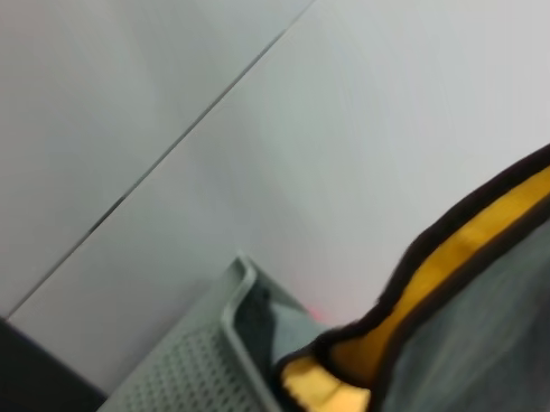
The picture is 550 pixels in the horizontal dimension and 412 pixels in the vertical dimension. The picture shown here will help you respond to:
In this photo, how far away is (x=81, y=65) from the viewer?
1.896ft

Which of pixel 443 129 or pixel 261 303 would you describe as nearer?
pixel 261 303

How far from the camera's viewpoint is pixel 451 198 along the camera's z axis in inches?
27.61

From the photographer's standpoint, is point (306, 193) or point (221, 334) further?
point (306, 193)

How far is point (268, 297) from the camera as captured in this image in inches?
20.11

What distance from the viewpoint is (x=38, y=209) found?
60.0 cm

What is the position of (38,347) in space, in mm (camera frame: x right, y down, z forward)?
(-216, 130, 625)

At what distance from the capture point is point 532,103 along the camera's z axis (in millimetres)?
695

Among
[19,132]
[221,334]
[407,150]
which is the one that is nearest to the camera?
[221,334]

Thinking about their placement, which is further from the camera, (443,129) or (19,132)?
(443,129)

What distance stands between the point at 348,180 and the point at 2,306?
0.341 meters

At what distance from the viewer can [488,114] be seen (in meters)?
0.686

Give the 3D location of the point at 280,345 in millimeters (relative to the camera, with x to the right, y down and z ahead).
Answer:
(4, 97, 472)

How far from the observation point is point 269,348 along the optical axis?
468 mm

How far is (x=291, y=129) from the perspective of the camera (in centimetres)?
63.8

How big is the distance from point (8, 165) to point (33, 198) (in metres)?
0.036

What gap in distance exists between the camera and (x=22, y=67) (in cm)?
56.7

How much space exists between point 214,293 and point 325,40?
0.848 feet

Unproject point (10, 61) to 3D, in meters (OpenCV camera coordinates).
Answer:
(-0.219, -0.121, 0.563)

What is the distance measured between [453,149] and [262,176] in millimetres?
198

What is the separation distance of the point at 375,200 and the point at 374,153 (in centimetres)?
4.8

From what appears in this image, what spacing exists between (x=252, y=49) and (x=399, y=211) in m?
0.221

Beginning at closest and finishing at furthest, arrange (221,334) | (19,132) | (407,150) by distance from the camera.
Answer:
(221,334) < (19,132) < (407,150)
